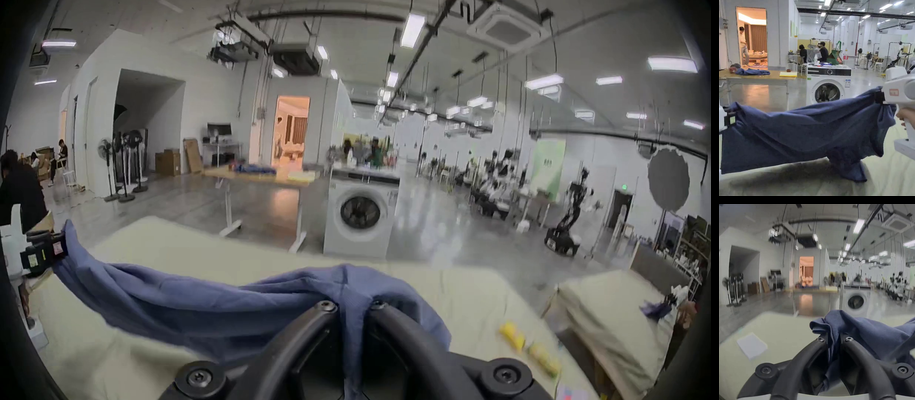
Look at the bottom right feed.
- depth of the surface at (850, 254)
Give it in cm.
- I'd say 692.5 cm.
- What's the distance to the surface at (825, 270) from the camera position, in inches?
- Estimated at 255.1 in.
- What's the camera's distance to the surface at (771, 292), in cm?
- The depth is 477.6 cm.
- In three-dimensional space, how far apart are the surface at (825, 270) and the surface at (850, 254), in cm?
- My estimate is 293.2 cm.
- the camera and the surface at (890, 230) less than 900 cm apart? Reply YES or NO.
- YES.
